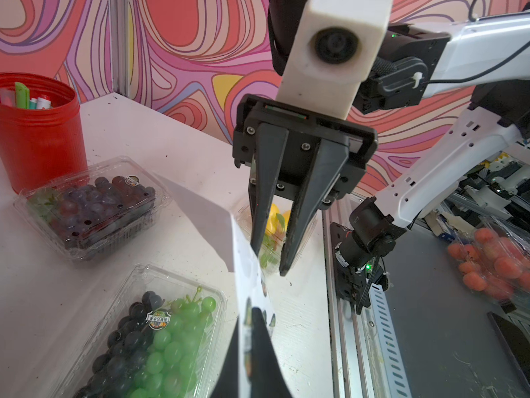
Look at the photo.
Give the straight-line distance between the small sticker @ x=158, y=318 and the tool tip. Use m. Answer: 0.202 meters
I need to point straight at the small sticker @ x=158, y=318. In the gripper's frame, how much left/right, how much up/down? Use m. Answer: left 0.102 meters; down 0.141 meters
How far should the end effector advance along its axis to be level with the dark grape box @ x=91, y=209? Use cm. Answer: 20.7 centimeters
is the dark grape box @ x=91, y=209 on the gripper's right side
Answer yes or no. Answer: no
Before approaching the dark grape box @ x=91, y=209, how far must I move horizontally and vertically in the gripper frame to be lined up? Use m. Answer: left 0.220 meters; down 0.069 meters
